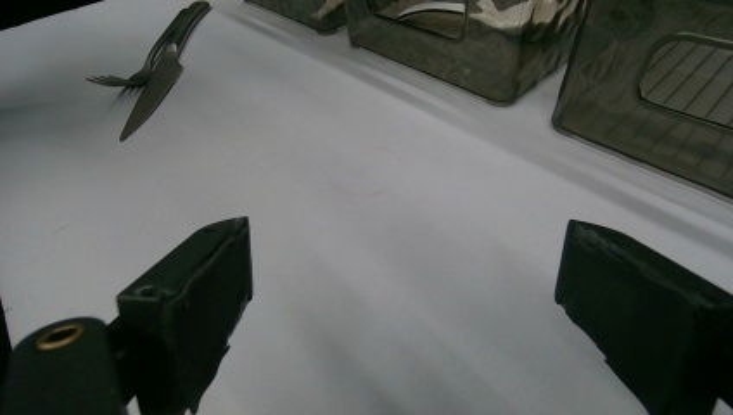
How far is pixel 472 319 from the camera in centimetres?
13.9

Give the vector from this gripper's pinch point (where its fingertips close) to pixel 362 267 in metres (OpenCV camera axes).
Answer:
(-0.010, 0.019, 0.048)

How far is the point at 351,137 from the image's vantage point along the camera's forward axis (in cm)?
22.2

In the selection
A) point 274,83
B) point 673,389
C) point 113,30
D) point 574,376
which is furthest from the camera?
point 113,30

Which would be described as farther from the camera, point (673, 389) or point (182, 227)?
point (182, 227)

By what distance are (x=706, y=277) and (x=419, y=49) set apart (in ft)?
0.634

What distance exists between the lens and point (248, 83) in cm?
28.1

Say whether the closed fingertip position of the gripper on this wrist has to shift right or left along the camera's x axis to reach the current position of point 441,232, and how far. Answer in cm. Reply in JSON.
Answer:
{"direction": "right", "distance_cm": 2.5}

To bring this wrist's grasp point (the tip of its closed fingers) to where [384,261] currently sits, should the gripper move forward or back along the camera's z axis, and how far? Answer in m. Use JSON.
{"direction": "forward", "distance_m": 0.048}

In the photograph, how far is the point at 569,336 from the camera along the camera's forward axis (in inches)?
5.14

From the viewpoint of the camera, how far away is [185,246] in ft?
0.255

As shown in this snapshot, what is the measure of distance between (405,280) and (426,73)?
0.164 metres

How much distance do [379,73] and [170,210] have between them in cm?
16.4

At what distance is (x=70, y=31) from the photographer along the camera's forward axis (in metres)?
0.396

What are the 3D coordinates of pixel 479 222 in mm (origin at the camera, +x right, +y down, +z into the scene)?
(51, 7, 169)

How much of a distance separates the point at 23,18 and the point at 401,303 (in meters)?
0.587

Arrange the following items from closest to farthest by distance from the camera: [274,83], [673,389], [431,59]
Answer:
1. [673,389]
2. [431,59]
3. [274,83]

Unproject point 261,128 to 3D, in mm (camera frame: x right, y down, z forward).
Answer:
(-66, -50, 238)

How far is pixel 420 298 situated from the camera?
0.147 meters

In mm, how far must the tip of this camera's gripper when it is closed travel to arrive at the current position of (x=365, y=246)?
57

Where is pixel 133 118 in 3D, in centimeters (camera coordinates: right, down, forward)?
(-16.4, -6.3, 26.4)

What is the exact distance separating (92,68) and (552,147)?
37.6cm

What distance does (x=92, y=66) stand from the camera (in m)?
0.333

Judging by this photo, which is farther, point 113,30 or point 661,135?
point 113,30

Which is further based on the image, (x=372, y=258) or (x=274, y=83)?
(x=274, y=83)

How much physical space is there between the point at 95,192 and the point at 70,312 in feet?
0.264

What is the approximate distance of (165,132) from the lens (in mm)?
249
